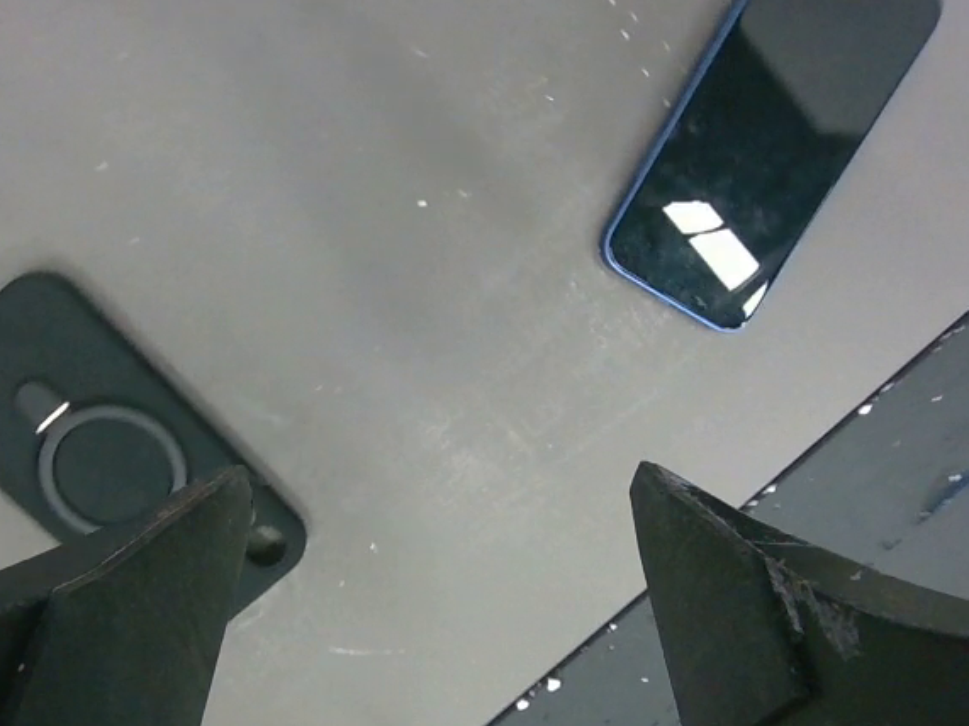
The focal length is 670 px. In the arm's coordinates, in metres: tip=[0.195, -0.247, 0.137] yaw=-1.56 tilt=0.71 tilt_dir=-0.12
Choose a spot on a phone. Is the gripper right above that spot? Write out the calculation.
Phone: pixel (801, 67)
Spot straight below the gripper: (410, 395)
Offset right in the image ~ 0.154 m
Offset up in the image ~ 0.126 m
Image right, in the arm's axes = (cos(yaw), sin(yaw)) = (cos(-1.56), sin(-1.56)) = (0.011, -1.000)
Image up, in the arm's axes = (-sin(yaw), cos(yaw)) = (1.000, 0.011)
Move = offset right * image right + offset up * image up = 0.154 * (0.011, -1.000) + 0.126 * (1.000, 0.011) = (0.128, -0.153) m
Goal = tip + move = (0.195, -0.247) + (0.128, -0.153) = (0.323, -0.400) m
Distance to move = sqrt(0.128**2 + (-0.153)**2) = 0.199 m
Lined up (within 0.02 m)? 0.199 >= 0.02, so no
